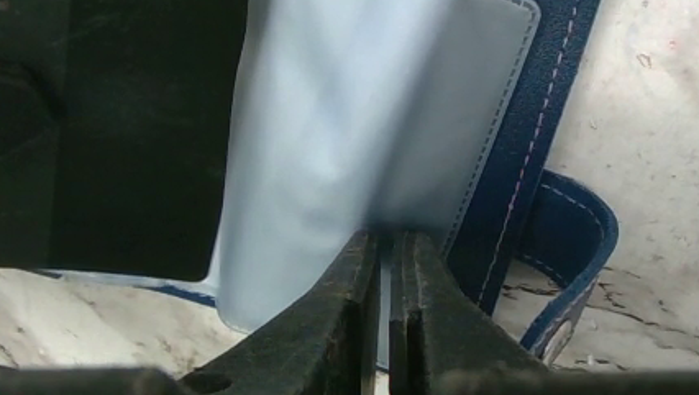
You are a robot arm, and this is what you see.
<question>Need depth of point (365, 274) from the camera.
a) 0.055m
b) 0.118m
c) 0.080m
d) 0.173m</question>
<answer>b) 0.118m</answer>
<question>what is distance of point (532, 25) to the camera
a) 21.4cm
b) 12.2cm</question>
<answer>b) 12.2cm</answer>
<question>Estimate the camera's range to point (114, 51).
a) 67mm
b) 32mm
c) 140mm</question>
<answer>c) 140mm</answer>
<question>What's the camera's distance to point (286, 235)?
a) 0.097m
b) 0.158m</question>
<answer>b) 0.158m</answer>
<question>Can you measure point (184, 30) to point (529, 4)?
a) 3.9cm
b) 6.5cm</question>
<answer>b) 6.5cm</answer>
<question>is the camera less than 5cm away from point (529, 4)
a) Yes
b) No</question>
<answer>b) No</answer>
